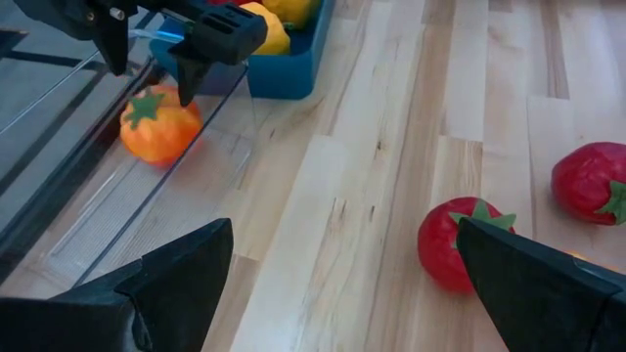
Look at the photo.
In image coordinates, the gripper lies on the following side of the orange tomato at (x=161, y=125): right.
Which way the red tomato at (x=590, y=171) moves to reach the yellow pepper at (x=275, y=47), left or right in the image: left.
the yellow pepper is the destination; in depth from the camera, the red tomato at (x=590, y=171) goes farther
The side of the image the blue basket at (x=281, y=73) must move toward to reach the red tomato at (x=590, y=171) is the right.
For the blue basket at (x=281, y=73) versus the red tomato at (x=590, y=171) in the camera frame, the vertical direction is up.
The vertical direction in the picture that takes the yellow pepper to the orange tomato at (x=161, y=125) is down.
